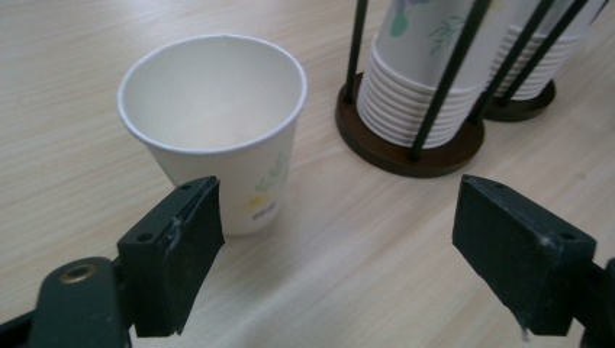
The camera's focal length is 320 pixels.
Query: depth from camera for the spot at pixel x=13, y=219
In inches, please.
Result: 6.6
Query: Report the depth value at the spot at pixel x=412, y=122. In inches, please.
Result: 7.5
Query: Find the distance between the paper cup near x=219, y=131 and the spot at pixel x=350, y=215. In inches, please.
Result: 3.5
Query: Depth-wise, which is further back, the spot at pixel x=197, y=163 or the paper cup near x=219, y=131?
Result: paper cup near x=219, y=131
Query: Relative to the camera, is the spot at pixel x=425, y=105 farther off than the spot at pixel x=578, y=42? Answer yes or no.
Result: no
